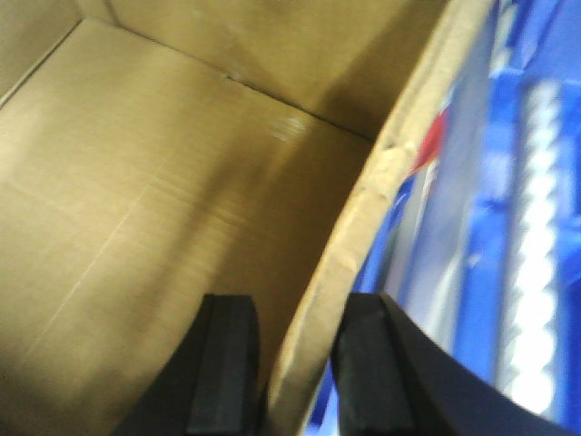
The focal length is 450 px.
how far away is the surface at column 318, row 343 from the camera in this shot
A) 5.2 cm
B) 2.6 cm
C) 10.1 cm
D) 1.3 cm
C) 10.1 cm

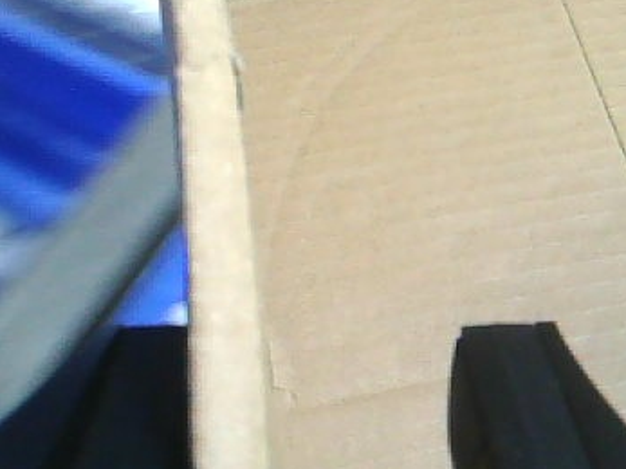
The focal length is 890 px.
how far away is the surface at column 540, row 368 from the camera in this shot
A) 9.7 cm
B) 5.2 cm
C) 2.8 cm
A) 9.7 cm

